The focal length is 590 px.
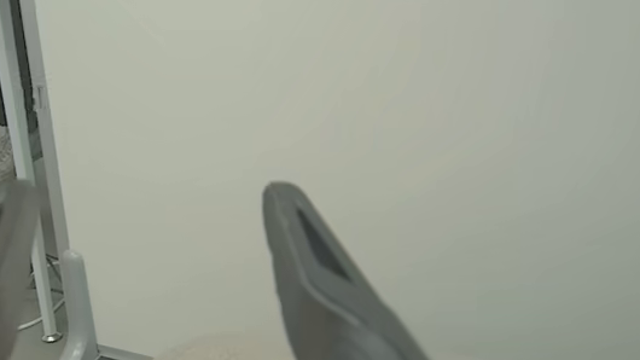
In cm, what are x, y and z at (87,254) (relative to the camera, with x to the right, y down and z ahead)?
(-35.1, 11.7, 86.5)

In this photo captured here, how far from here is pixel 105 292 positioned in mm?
880

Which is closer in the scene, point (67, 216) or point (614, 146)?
point (614, 146)

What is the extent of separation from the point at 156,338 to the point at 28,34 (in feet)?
1.61

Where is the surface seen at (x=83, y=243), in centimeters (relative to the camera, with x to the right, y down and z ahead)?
(-35.5, 10.0, 86.0)

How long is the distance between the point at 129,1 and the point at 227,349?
456mm

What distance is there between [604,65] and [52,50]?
642mm

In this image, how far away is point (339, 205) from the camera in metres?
0.73

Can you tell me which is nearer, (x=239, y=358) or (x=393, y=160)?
(x=239, y=358)

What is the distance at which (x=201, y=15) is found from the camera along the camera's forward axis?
698 mm

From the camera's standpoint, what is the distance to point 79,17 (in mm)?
736

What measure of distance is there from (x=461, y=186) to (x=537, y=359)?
0.21 metres

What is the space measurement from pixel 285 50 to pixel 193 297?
14.88 inches

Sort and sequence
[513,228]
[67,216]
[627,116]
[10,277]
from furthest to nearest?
[67,216] > [513,228] > [627,116] > [10,277]

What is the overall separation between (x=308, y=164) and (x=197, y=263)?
8.75 inches

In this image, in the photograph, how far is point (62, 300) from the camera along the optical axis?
1.06 meters

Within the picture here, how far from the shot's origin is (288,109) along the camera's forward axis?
71.0cm

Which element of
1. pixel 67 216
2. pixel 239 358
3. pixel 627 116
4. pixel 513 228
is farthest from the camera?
pixel 67 216

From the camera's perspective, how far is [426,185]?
2.304 feet

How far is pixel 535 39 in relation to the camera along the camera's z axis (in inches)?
24.85

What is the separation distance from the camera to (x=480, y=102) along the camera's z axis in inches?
26.05

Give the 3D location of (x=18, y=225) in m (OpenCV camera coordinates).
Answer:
(-0.045, 0.007, 0.083)

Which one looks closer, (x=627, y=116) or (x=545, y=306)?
(x=627, y=116)
